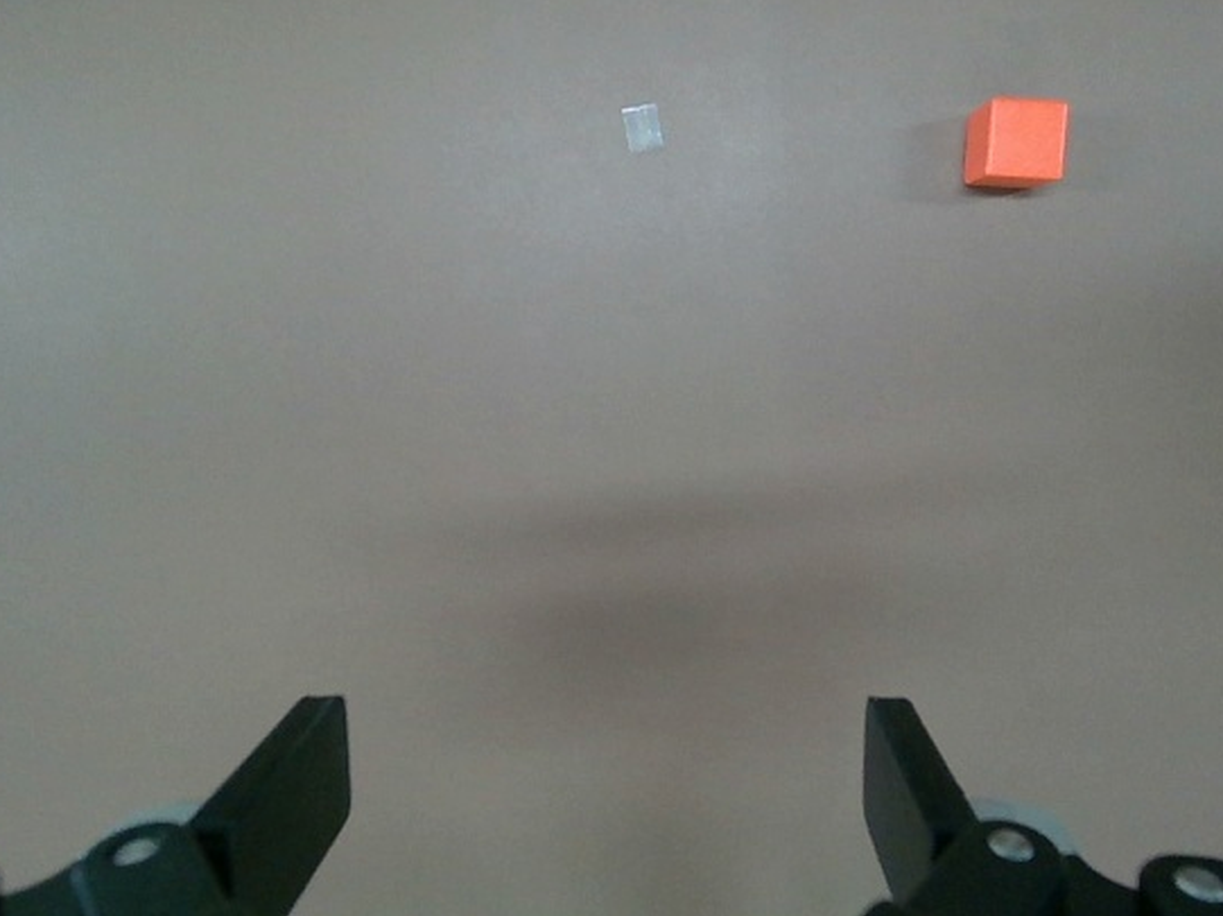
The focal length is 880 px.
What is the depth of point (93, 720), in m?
0.658
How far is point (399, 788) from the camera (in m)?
0.659
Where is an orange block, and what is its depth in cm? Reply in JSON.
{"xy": [1016, 136], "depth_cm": 54.7}
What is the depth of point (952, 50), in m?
0.589
